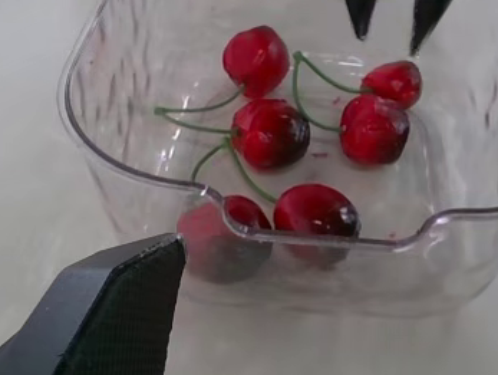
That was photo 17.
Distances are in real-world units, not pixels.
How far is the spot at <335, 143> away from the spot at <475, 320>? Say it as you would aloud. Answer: ten centimetres
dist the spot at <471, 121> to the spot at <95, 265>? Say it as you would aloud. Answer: twenty-one centimetres
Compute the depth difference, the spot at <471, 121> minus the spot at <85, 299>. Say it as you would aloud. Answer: seventeen centimetres
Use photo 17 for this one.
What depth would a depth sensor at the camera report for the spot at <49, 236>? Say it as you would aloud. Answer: twenty-one centimetres
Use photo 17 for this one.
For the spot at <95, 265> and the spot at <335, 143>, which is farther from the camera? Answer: the spot at <335, 143>
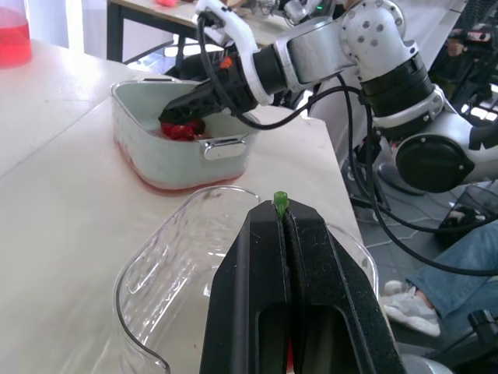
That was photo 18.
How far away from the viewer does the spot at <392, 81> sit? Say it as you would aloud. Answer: twenty-seven centimetres
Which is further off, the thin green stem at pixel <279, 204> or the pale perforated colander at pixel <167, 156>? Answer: the pale perforated colander
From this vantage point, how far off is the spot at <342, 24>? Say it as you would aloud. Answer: twenty-seven centimetres
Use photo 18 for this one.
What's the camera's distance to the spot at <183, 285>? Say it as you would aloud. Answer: twenty-five centimetres
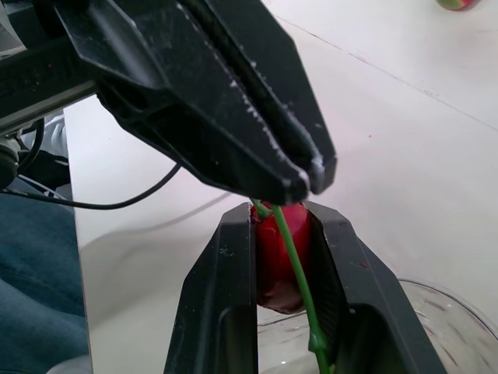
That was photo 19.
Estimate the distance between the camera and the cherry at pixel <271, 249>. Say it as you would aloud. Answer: seven centimetres
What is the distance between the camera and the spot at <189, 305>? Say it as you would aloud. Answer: six centimetres
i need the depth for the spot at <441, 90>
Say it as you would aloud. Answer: thirty-one centimetres
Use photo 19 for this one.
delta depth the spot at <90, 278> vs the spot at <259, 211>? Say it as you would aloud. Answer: twenty-one centimetres
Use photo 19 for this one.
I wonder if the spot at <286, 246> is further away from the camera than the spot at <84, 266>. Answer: no
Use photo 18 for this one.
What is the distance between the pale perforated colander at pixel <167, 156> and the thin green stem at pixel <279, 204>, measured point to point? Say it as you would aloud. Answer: twenty-three centimetres
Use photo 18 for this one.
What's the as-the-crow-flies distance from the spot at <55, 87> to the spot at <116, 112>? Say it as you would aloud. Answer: twenty-two centimetres
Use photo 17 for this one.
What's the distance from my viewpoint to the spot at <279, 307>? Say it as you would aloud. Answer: twenty centimetres
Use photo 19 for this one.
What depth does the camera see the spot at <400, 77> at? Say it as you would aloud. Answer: thirty-three centimetres
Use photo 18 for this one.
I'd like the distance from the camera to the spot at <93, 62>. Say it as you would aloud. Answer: fifty-eight centimetres
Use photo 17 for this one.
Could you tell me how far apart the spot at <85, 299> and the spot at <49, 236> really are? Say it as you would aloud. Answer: fifteen centimetres
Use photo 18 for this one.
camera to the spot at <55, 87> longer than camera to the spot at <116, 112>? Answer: yes
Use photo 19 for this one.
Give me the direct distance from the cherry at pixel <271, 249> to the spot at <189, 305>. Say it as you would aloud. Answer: two centimetres
